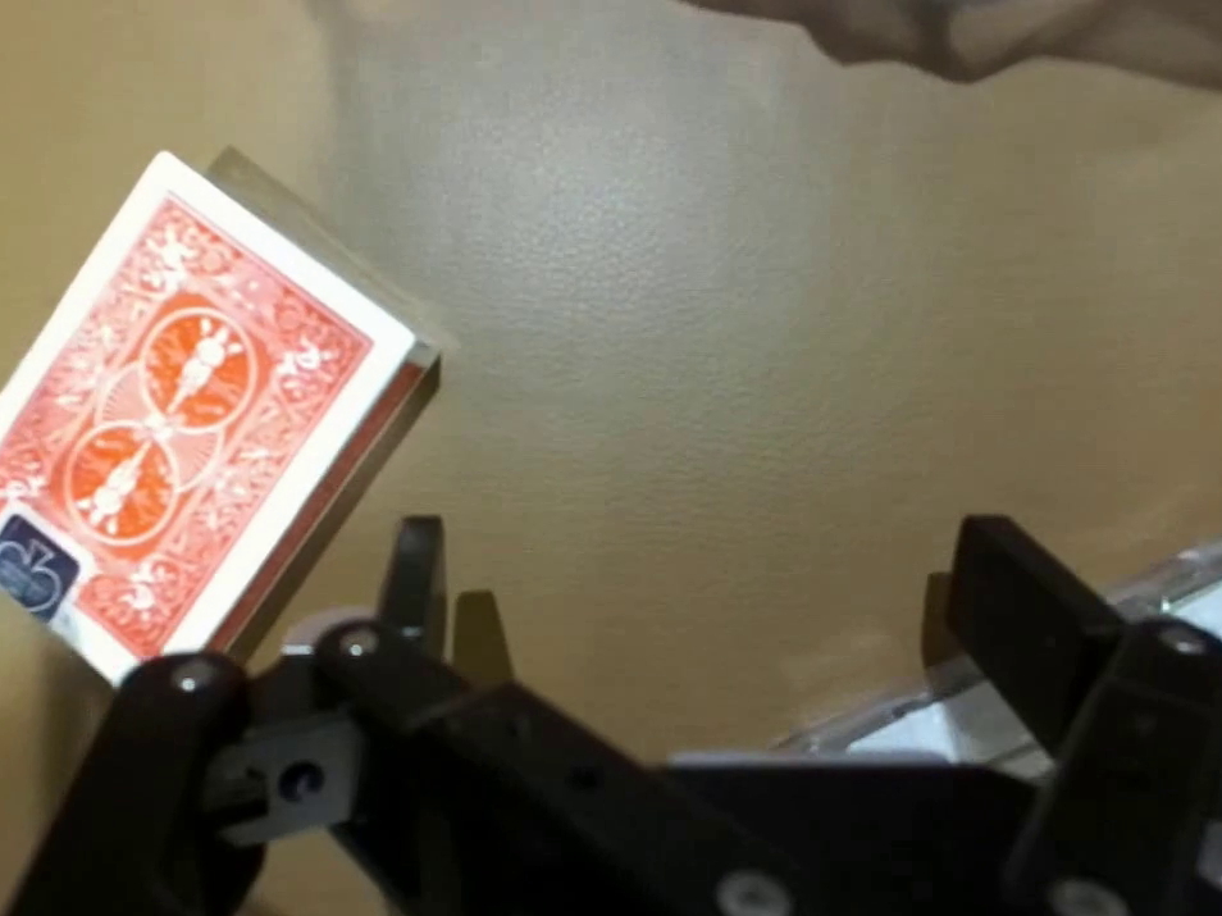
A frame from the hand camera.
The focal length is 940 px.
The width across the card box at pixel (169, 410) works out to 74 millimetres.
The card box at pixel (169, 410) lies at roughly 189 millimetres from the camera.
